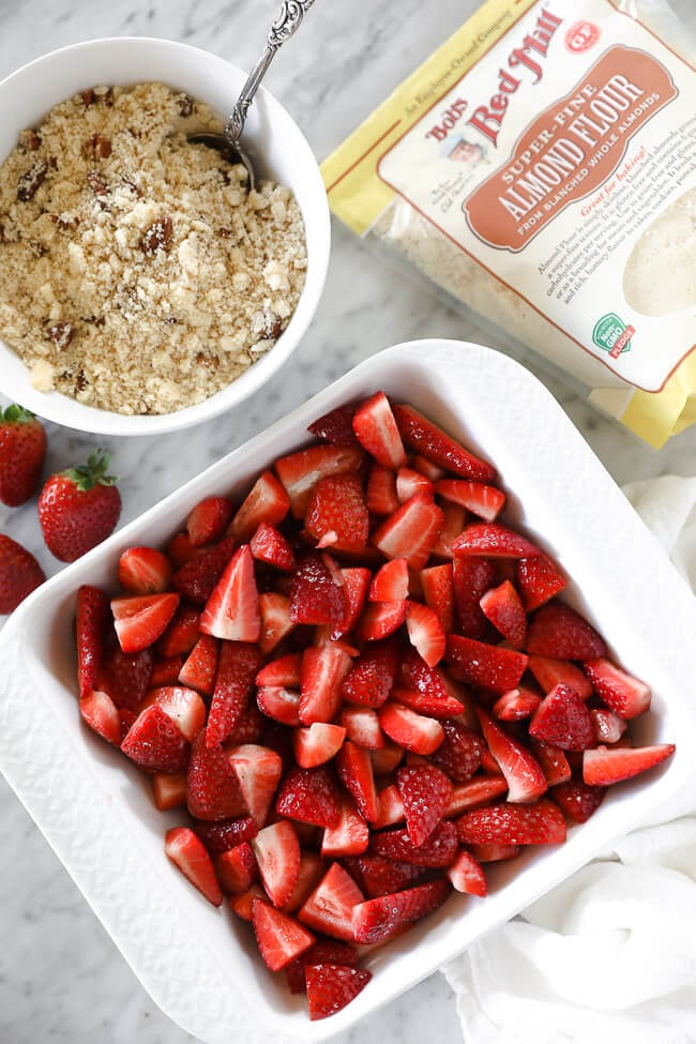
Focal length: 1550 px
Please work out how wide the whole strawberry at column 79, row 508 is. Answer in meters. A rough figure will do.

Around 0.03 meters across.

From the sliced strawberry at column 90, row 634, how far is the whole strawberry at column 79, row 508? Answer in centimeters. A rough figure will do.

Close to 6 centimeters.

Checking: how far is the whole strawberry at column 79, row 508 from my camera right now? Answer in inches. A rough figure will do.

That's 22 inches.

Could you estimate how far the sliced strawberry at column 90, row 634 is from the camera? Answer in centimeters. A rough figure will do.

It's about 53 centimeters away.

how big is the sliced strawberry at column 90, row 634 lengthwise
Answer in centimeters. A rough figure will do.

4 centimeters, roughly.

